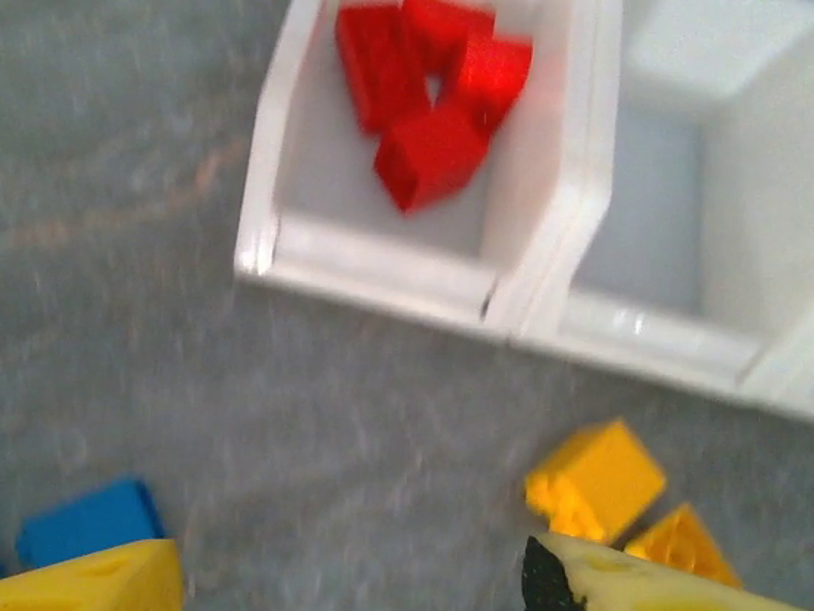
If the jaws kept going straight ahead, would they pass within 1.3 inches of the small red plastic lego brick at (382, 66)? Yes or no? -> no
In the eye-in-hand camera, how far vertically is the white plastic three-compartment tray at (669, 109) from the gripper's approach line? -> It's 2.2 inches up.
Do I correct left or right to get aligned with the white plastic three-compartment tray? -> Right for the white plastic three-compartment tray.
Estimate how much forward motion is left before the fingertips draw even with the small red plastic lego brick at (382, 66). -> I'd say 9.3 inches.
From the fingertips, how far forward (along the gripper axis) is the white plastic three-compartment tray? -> 11.2 inches along the approach axis.
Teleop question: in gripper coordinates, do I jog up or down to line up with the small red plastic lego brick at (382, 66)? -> The gripper should go up.
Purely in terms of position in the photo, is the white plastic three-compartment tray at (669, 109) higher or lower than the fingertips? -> In the photo, the white plastic three-compartment tray at (669, 109) appears higher than the fingertips.
